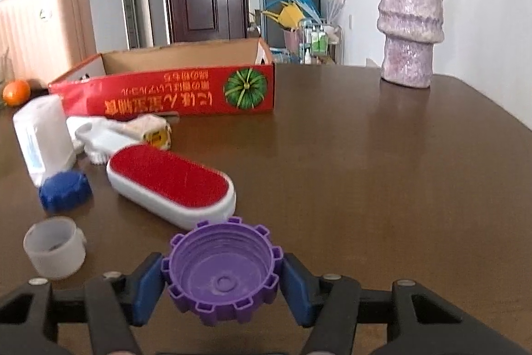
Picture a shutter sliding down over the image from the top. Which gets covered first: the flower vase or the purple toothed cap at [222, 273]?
the flower vase
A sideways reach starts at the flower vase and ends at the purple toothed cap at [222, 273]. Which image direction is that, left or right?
left
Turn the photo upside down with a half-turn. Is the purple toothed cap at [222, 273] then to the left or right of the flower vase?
right
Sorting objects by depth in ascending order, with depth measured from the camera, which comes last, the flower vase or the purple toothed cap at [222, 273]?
the flower vase
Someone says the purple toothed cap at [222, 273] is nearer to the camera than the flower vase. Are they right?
yes
